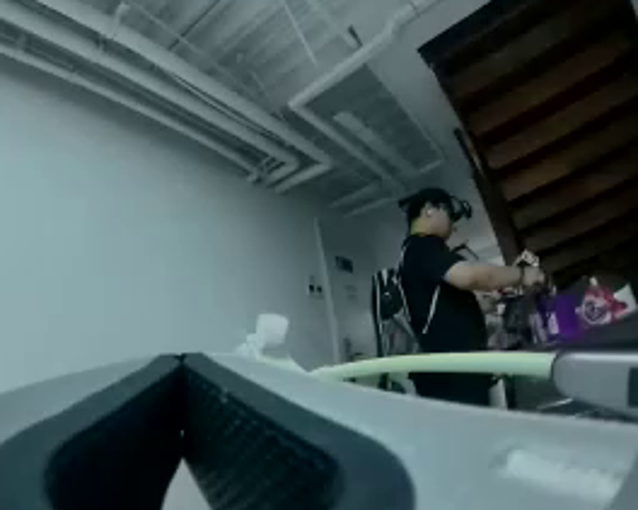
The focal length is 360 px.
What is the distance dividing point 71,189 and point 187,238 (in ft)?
2.279

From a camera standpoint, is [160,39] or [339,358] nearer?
[160,39]

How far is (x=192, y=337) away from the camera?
171.3 centimetres

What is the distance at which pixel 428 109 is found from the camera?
2.467 metres

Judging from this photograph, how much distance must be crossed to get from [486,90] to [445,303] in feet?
4.388

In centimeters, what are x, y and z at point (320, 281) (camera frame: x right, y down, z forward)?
(1.1, 20.4, 296.7)

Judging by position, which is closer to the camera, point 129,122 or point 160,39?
point 160,39

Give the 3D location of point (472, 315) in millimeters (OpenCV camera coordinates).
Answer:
(606, 244, 1542)

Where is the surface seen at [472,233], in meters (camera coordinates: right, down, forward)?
(1.524, -0.175, 3.833)

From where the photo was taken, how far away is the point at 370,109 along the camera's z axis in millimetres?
2452

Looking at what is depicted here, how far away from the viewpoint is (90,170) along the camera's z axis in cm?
142.0

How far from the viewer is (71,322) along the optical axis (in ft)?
3.912

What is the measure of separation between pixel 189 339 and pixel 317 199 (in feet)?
6.723

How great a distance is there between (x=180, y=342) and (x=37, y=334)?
2.242 feet

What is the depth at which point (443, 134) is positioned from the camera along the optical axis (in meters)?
2.758

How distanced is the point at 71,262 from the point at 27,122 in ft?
2.261

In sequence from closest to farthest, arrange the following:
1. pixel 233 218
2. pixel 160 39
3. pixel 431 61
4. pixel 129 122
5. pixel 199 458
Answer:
pixel 199 458
pixel 160 39
pixel 129 122
pixel 431 61
pixel 233 218

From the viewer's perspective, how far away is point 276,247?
2.601 meters

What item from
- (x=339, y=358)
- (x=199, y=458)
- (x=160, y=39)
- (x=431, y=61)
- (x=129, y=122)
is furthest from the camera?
(x=339, y=358)

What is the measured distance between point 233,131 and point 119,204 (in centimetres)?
82.5

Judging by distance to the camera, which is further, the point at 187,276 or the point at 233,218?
the point at 233,218

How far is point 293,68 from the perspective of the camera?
1955 mm

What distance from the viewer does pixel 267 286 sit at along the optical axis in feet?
7.754
